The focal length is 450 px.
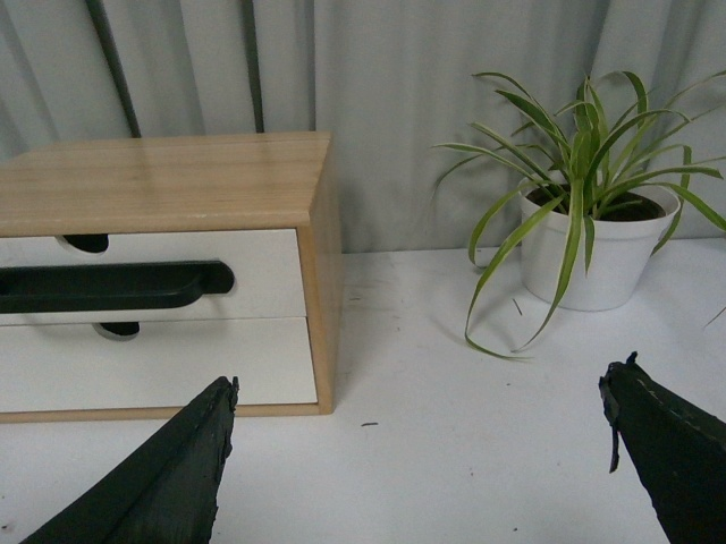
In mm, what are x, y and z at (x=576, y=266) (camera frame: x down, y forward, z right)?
(-12, 518, 246)

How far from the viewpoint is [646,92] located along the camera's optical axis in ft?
1.848

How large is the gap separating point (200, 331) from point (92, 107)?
1.244ft

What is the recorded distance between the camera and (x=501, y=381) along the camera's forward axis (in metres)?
0.471

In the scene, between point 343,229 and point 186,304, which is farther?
point 343,229

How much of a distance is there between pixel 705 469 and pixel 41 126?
0.723 meters

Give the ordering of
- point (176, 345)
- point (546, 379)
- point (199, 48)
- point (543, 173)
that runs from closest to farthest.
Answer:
1. point (176, 345)
2. point (546, 379)
3. point (199, 48)
4. point (543, 173)

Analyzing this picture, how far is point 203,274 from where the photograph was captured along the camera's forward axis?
0.337 metres

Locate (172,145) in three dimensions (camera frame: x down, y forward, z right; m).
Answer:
(-0.152, 0.518, -0.220)

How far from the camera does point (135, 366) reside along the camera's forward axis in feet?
1.310

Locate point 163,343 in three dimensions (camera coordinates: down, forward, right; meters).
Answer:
(0.057, 0.385, -0.171)

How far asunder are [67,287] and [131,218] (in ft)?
0.237

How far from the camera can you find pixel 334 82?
1.860 ft

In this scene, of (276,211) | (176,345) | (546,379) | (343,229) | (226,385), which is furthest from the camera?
(343,229)

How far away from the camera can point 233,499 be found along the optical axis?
1.193 ft

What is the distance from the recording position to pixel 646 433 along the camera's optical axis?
3.49 inches

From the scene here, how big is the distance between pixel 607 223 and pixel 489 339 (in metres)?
0.181

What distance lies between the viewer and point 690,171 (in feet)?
1.467

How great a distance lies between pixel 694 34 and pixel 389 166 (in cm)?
40.0

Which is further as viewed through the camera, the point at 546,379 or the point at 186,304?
the point at 546,379

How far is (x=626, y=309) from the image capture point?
0.570m

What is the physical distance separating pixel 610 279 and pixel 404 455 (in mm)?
335

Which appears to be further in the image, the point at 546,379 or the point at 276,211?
the point at 546,379
